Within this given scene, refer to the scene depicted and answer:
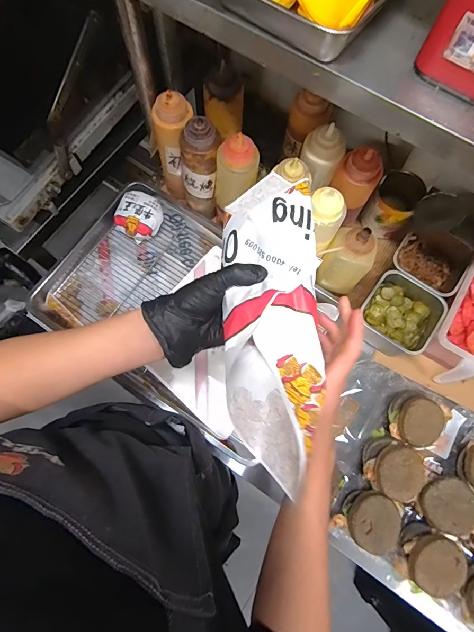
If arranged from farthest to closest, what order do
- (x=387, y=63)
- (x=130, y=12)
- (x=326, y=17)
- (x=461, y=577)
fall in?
1. (x=461, y=577)
2. (x=130, y=12)
3. (x=387, y=63)
4. (x=326, y=17)

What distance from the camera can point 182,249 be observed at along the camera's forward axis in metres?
0.83

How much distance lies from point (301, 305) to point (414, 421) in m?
0.49

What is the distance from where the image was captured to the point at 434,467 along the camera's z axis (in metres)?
0.73

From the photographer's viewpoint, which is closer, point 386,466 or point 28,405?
point 28,405

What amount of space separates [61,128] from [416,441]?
2.959 ft

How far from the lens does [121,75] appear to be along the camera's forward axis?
780 millimetres

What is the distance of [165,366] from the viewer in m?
0.74

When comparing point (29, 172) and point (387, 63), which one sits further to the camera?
point (29, 172)

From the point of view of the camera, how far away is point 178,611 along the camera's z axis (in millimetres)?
247

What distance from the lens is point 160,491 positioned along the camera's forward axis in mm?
362

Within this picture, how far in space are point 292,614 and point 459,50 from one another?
2.021ft

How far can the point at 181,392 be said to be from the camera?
73.5 cm

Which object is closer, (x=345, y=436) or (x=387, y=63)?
(x=387, y=63)

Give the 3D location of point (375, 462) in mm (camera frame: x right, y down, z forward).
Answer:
(256, 271, 671)

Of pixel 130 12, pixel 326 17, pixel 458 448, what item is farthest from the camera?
pixel 458 448

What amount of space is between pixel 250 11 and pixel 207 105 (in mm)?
255

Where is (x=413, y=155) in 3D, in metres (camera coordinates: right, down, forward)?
(0.374, -0.340, 0.765)

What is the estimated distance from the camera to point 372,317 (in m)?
0.73

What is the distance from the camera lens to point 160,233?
835mm

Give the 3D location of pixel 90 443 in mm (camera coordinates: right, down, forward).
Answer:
(-161, 140, 394)

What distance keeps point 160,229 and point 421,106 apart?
572mm

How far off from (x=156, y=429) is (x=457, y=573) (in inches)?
22.45
